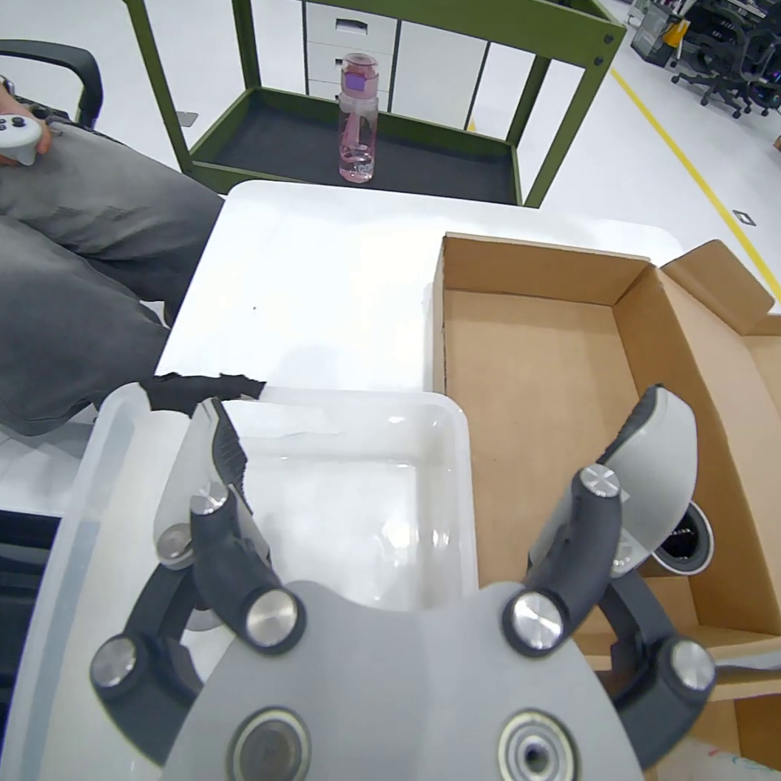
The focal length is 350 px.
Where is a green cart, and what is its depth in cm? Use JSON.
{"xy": [433, 166], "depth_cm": 81.2}
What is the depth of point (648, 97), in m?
2.50
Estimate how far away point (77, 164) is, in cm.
42.5
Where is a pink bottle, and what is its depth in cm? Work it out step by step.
Location: (360, 119)
Edges: (339, 118), (377, 118)
Apparent size = 377 - 339 = 38 px
Actual size ≈ 7.3 cm
Depth = focal length * actual size / apparent size = 350 * 7.3 / 38 = 67.2 cm
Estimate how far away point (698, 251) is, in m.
0.33
